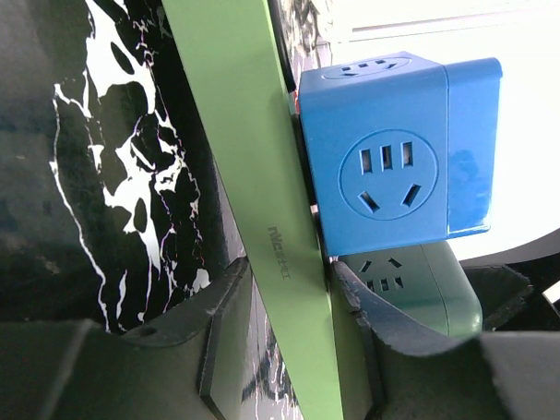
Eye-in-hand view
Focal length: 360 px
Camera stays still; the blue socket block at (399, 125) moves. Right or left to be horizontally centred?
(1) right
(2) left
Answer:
2
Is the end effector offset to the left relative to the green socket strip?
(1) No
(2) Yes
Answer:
1
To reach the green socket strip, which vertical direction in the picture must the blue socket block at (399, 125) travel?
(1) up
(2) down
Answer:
1
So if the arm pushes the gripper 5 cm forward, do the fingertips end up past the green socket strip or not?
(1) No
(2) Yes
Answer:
2
